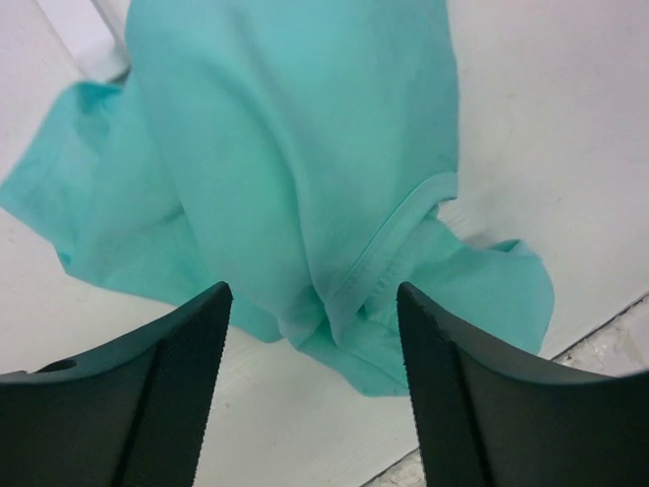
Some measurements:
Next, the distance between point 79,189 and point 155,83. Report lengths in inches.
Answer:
4.2in
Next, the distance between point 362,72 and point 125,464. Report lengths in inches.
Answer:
7.3in
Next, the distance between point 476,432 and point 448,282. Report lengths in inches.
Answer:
5.8in
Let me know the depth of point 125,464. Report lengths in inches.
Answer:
2.9in
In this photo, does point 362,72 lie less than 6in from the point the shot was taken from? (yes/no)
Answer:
No
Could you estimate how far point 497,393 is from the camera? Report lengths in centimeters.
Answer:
6.8cm
